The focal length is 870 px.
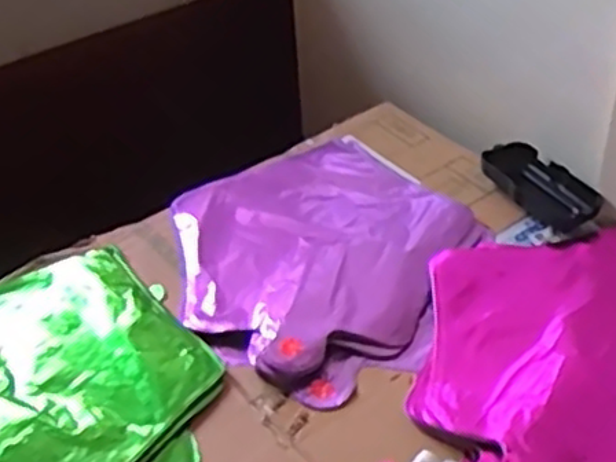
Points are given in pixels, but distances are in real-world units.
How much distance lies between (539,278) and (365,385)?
0.540ft

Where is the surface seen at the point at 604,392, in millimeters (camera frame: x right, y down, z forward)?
(198, 108, 567)

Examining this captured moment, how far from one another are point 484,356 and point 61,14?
783mm

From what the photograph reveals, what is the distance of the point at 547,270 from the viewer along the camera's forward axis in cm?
66.3

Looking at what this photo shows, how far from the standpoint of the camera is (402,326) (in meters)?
0.624

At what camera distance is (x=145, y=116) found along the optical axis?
1.181 metres

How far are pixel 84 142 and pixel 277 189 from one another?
0.494 m

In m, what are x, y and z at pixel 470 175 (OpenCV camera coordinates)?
(0.149, -0.051, 0.777)

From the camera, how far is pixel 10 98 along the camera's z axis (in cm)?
106.8

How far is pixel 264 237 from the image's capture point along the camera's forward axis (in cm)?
70.3

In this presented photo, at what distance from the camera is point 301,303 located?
0.637m

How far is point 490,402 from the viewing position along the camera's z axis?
561 mm

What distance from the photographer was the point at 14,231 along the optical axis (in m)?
1.192

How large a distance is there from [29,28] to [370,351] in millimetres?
720

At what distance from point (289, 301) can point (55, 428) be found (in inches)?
7.03

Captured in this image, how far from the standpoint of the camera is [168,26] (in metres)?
1.127

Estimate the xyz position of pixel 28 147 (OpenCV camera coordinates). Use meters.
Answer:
(-0.351, -0.106, 1.124)
